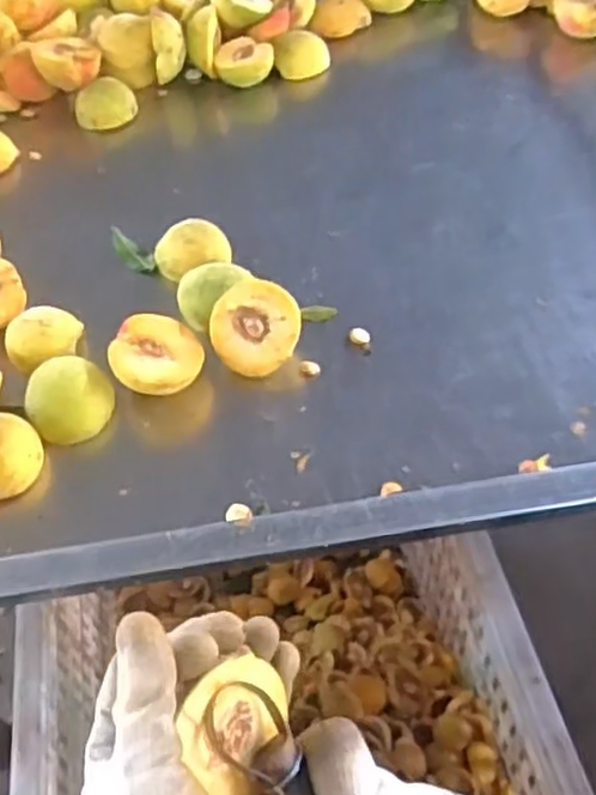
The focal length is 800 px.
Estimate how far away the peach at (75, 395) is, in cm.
53.1
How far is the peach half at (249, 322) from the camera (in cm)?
54.2
